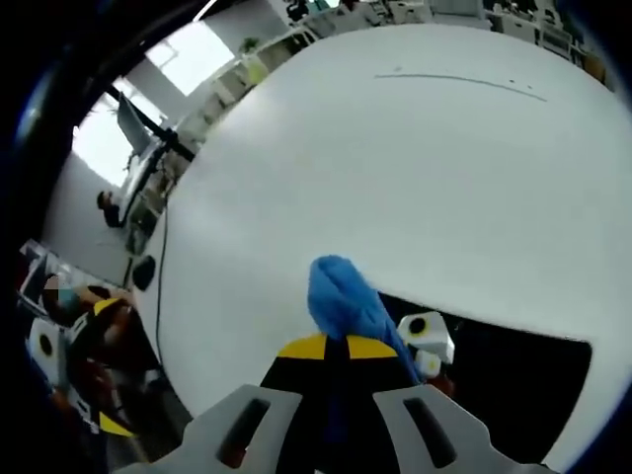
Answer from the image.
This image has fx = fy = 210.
**Question:** Which one is closer to the lens, the blue cloth near (346, 301) or the spot at pixel (381, 216), in this image? Return JSON.
**Answer:** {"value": "blue cloth near (346, 301)"}

**Question:** Which one is closer to the lens, the spot at pixel (329, 285) or the spot at pixel (195, 194), in this image? Return JSON.
**Answer:** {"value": "spot at pixel (329, 285)"}

**Question:** Which one is closer to the lens, the spot at pixel (326, 258) or the spot at pixel (185, 150), in this image? Return JSON.
**Answer:** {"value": "spot at pixel (326, 258)"}

**Question:** Which one is closer to the lens, the spot at pixel (321, 319) or the spot at pixel (196, 106), in this image? Return JSON.
**Answer:** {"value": "spot at pixel (321, 319)"}

